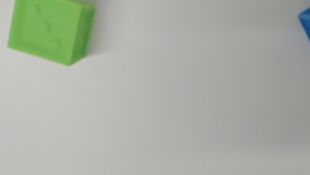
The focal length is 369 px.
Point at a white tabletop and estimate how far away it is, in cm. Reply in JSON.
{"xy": [190, 148], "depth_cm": 41.9}
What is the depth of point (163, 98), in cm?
39.9
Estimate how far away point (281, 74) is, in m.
0.396
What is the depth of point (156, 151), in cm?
41.8
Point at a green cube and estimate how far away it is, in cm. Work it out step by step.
Pixel: (51, 23)
Edge pixels: (12, 14), (88, 37)
Apparent span = √((88 − 12)² + (37 − 14)²) = 79 px
True span ≈ 7.0 cm
Distance from the camera = focal length × true span ÷ apparent span = 369 × 7.0 ÷ 79 = 32.7 cm
